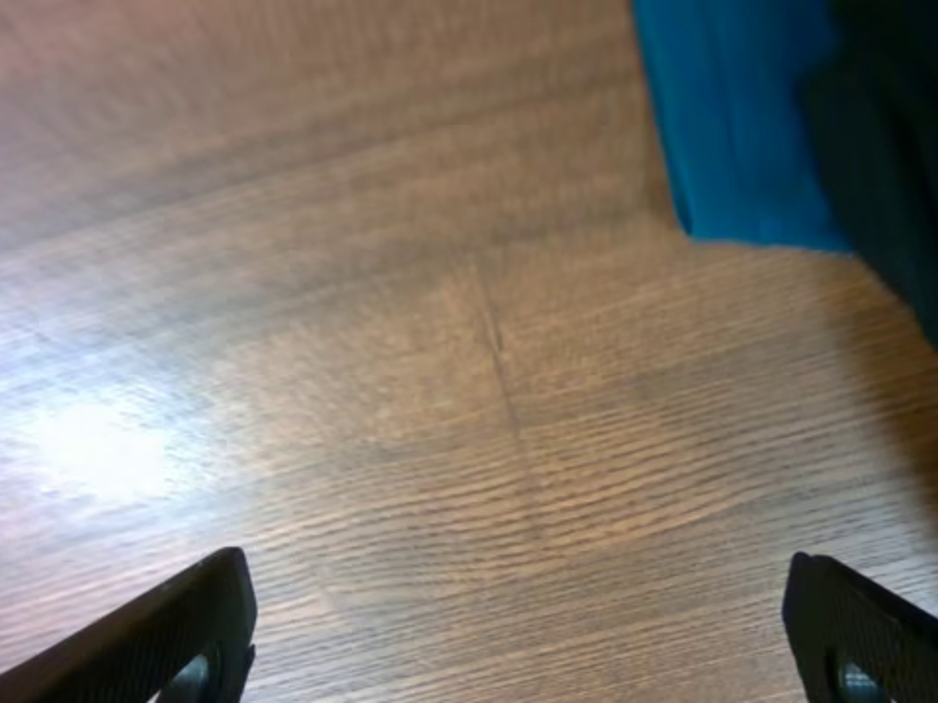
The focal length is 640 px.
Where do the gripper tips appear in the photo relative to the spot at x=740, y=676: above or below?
The gripper tips appear above the spot at x=740, y=676 in the photo.
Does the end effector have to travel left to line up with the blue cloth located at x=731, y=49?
Nope
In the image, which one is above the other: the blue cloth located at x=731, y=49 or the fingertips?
The blue cloth located at x=731, y=49 appears above the fingertips in the image.
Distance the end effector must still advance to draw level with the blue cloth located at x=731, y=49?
Looks like 142 mm.
